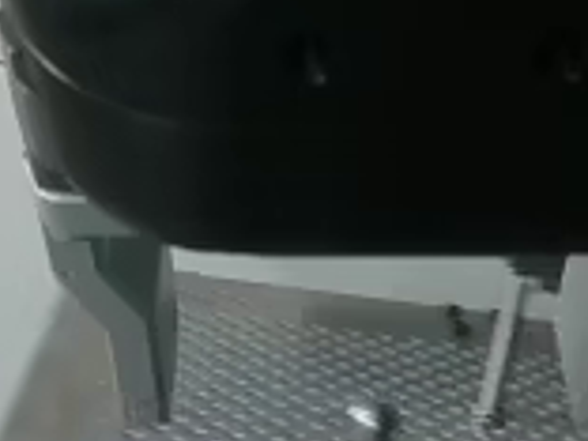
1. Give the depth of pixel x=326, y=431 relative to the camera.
0.581 metres
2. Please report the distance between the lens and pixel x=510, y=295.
0.603 metres
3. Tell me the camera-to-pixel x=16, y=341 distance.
1.267 metres
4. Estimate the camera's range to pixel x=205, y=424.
0.568 metres
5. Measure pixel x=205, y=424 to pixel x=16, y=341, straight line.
0.748 metres
